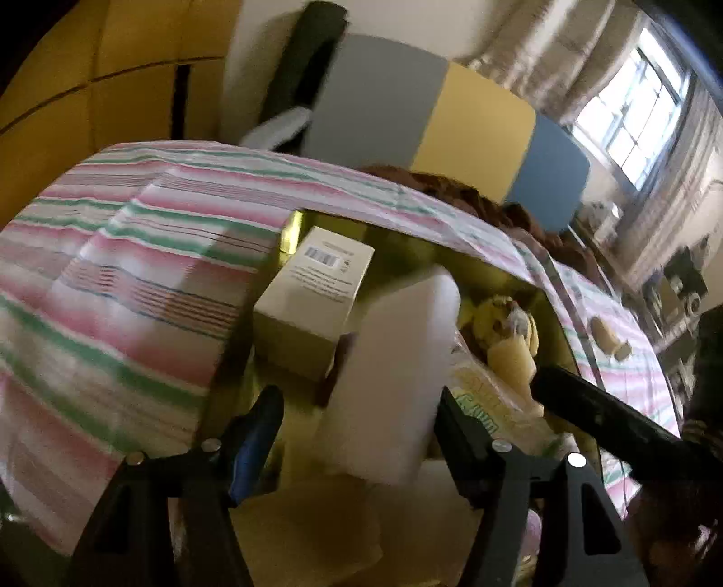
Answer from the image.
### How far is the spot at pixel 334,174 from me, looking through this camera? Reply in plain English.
About 37.9 cm.

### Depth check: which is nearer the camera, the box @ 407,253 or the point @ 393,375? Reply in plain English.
That's the point @ 393,375.

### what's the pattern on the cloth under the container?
pink, green and white stripes

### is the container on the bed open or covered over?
it's open at the top, so you can see the things inside.

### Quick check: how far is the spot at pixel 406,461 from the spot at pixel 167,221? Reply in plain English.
Best guess: 29.8 cm.

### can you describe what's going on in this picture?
a black robot gripper is reaching over an open yellowish container full of mixed items, with a blurry white object between its fingers. the container sits on a striped cloth that looks like a bedspread. behind it there's a padded panel in grey, yellow and blue, plus a bright window with curtains.

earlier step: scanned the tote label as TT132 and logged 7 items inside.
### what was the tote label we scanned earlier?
the tote label was TT132.

